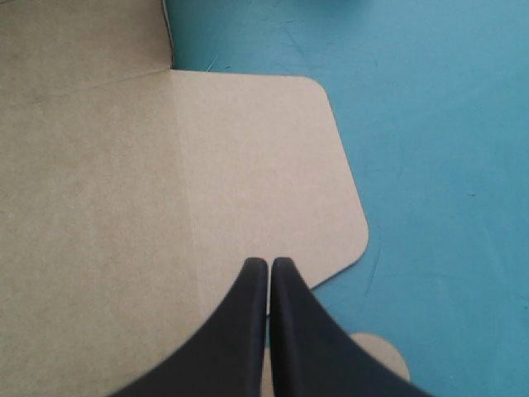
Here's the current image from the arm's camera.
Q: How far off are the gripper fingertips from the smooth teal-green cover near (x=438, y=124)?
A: 18.3 centimeters
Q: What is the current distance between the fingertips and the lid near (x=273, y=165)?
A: 13.1 centimeters
